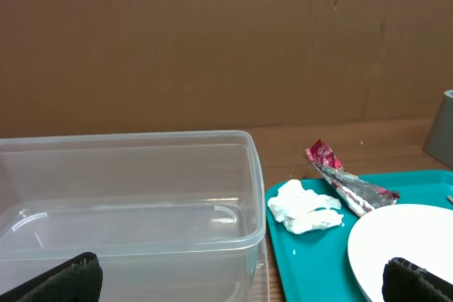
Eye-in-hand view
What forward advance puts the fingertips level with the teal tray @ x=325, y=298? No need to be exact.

5 inches

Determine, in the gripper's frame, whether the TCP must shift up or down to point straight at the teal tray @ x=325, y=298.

Down

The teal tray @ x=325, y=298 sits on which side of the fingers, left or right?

Right

